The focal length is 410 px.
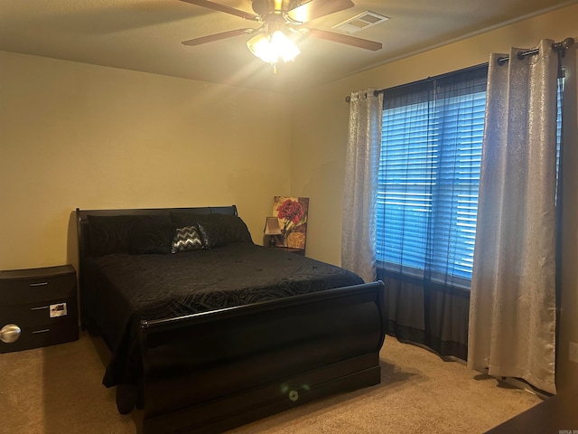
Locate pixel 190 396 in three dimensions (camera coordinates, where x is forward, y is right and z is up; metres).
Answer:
(2.06, -0.50, -0.90)

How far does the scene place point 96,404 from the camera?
244 centimetres

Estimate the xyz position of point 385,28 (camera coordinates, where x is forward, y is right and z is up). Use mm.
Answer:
(2871, 676, 1324)

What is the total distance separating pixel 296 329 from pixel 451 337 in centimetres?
142

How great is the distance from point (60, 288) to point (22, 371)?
2.26ft

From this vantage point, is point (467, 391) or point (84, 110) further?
point (84, 110)

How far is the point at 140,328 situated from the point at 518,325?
230 centimetres

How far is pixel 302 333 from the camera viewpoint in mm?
2398

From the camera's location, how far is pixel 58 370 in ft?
9.47

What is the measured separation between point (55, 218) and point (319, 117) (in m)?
2.81

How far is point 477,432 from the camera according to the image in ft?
7.18

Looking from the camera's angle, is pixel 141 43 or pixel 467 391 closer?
pixel 467 391

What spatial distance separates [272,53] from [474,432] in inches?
93.7

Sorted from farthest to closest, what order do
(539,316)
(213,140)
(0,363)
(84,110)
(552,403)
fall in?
(213,140), (84,110), (0,363), (539,316), (552,403)

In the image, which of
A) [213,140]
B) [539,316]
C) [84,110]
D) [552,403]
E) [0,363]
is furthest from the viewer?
[213,140]

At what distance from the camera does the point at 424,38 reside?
3.07 meters

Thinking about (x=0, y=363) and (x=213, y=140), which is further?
(x=213, y=140)

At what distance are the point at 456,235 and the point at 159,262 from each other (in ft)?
7.41

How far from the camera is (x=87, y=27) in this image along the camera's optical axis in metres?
2.86

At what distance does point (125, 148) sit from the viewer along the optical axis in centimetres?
397

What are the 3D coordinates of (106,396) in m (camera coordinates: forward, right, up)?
(2.53, -1.13, -1.11)

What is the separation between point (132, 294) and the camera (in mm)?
2336

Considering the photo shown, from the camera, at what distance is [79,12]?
2.59 meters
